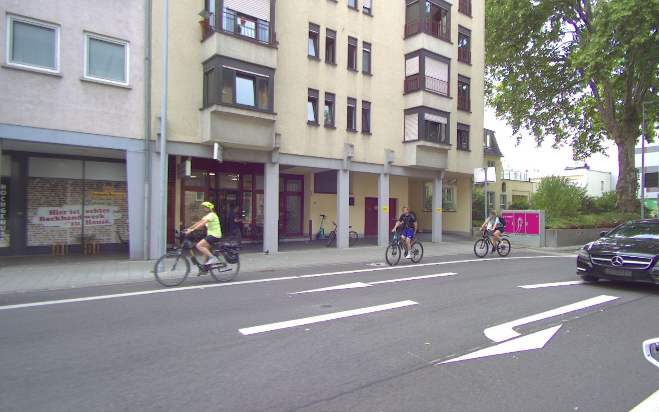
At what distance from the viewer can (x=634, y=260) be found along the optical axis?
6883 millimetres

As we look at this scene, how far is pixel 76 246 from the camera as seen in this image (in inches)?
475

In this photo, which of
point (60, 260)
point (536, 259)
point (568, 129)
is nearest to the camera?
point (60, 260)

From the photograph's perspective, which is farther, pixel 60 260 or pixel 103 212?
pixel 103 212

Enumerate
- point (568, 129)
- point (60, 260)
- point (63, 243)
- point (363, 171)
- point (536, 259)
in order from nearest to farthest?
point (60, 260) → point (536, 259) → point (63, 243) → point (363, 171) → point (568, 129)

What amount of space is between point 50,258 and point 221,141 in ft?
19.8

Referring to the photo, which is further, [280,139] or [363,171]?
[363,171]

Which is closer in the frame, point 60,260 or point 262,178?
point 60,260

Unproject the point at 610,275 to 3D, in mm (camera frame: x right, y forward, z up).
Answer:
(6619, 8026, -1528)

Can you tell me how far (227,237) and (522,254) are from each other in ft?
34.7

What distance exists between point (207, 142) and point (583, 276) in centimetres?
1157

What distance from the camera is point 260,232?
1503 centimetres

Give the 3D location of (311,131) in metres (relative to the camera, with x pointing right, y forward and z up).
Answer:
(-0.86, 13.96, 3.06)

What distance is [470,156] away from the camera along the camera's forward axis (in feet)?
64.1

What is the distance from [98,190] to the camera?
12.7 meters

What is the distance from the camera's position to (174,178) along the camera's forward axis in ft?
46.0

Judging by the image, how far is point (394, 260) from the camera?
10.8m

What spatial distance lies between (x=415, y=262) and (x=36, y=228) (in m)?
12.9

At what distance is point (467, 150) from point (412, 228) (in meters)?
10.7

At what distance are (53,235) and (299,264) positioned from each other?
921cm

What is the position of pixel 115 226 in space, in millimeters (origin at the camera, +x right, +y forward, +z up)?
(-8316, 12971, -674)

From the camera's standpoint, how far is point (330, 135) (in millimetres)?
14442

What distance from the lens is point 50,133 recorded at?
9606 mm
